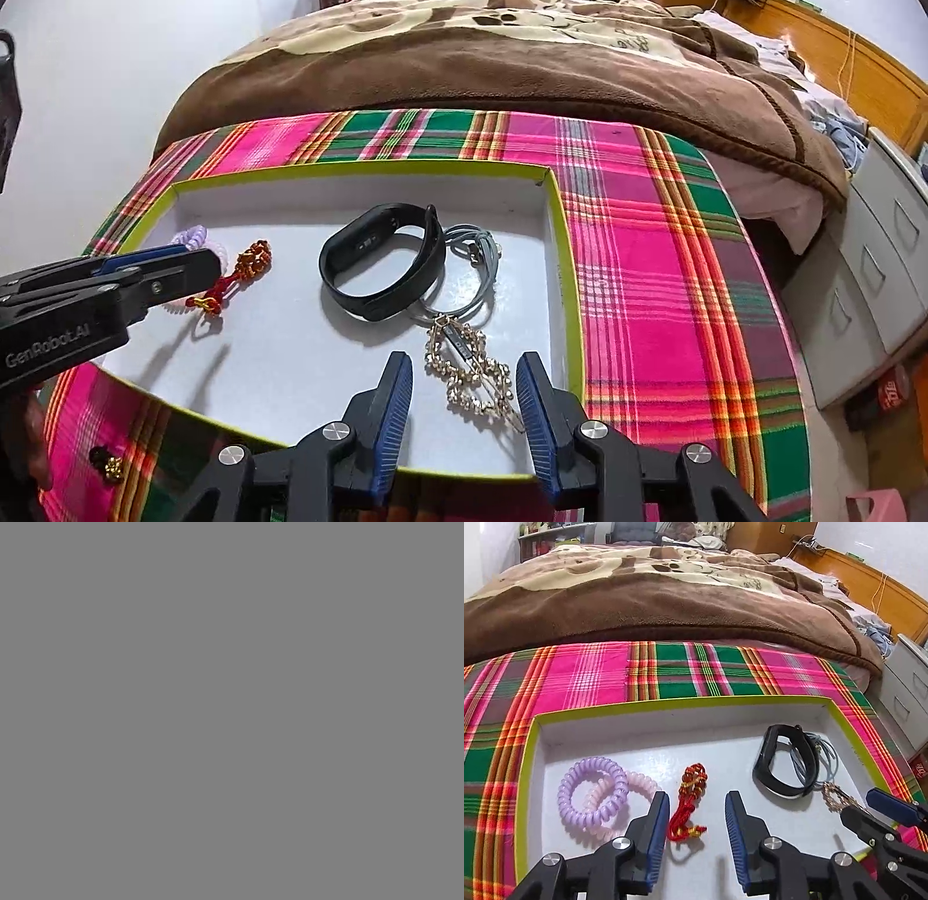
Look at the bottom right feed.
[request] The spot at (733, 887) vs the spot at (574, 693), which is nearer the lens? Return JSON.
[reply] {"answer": "spot at (733, 887)"}
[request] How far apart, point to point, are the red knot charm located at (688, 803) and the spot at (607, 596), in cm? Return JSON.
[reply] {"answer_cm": 58.3}
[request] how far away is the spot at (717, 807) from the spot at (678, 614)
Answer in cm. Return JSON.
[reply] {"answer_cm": 51.9}
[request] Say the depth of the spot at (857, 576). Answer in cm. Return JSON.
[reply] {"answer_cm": 117.4}
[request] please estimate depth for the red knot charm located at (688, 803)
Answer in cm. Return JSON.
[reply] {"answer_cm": 14.5}
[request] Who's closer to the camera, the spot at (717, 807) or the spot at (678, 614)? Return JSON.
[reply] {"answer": "spot at (717, 807)"}
